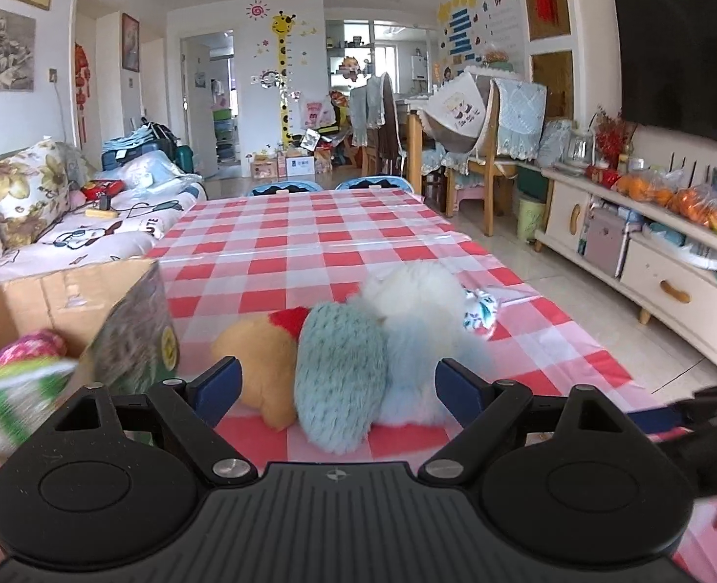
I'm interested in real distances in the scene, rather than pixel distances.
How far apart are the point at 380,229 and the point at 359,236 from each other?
51 millimetres

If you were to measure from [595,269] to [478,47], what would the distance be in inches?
74.27

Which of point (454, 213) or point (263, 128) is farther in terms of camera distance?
point (263, 128)

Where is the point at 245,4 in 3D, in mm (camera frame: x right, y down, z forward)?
(-1169, -3042, 2823)

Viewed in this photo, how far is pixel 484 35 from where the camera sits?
1.958 metres

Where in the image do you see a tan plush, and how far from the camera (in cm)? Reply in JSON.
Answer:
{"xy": [258, 356], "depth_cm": 21.5}

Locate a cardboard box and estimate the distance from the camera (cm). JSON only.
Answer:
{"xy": [57, 302], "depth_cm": 24.4}

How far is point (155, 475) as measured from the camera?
2.05 inches

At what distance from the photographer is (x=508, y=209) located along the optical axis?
2118 millimetres

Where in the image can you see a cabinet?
(654, 268)

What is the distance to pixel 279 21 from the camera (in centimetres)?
302.1

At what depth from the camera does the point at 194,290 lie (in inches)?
16.18

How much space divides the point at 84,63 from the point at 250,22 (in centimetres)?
200.3

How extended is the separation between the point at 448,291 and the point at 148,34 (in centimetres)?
371.5

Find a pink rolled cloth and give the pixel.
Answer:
[30, 347]

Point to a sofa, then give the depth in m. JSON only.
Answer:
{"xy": [42, 229], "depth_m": 0.900}

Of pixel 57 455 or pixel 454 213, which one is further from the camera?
pixel 454 213

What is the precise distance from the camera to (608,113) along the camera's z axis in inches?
47.51

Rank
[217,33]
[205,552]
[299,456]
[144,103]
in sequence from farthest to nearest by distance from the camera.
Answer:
[217,33]
[144,103]
[299,456]
[205,552]

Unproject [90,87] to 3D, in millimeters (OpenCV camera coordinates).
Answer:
(-1919, -1456, 1767)

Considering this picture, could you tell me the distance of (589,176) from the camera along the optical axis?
1.173m

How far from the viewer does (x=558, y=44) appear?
4.346ft
